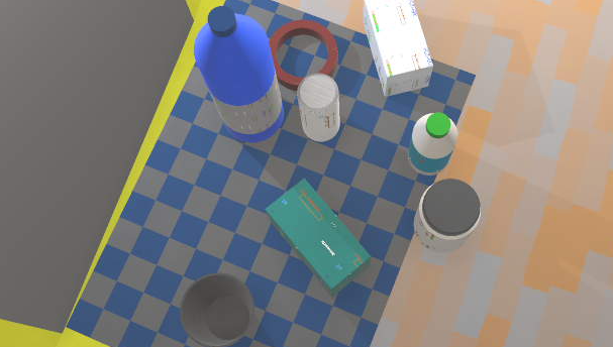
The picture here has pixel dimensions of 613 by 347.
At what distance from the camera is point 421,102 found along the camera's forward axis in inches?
47.01

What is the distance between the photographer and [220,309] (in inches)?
44.42

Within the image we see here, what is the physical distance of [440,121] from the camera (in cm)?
103.9

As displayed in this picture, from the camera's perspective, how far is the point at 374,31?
1.14 meters

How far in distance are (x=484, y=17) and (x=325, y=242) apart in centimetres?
42.4

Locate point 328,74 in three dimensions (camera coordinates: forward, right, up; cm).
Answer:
(118.8, 3.1, 14.1)

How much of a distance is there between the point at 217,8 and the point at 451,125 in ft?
1.13

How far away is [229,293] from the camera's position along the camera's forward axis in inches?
44.05

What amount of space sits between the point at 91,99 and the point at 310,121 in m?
0.69

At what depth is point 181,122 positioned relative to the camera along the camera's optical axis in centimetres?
120.4

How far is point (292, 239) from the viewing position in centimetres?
107.3

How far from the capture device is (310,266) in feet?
3.57

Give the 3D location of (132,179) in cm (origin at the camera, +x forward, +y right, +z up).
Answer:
(198.7, -40.8, -1.3)

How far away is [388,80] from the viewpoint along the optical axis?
44.71 inches

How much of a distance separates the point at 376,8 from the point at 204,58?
303mm

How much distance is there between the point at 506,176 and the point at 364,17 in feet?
0.99

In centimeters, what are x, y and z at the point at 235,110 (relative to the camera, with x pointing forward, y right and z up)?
(105.9, -8.9, 7.9)
